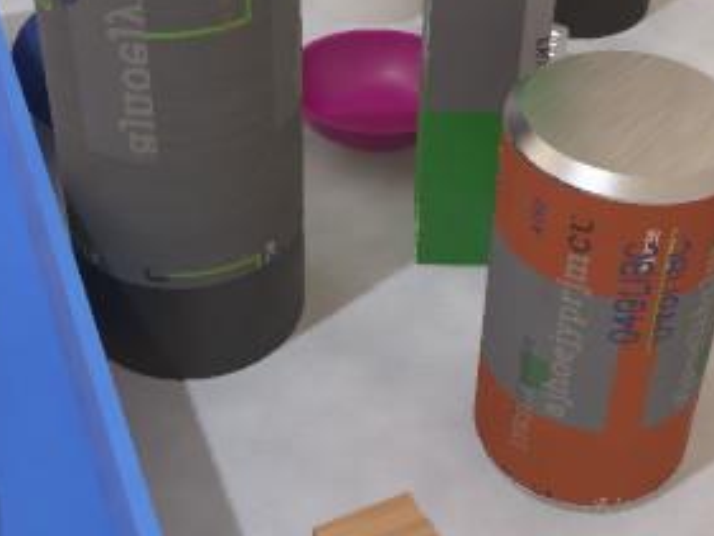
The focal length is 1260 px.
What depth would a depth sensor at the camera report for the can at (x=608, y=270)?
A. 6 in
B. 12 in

B

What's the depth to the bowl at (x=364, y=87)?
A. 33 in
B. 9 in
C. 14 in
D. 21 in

D

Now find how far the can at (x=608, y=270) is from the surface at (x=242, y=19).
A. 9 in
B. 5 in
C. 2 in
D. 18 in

B

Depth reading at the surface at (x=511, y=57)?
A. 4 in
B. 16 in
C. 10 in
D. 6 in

B

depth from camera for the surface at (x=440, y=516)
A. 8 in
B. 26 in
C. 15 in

C

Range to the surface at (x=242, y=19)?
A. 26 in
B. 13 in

B

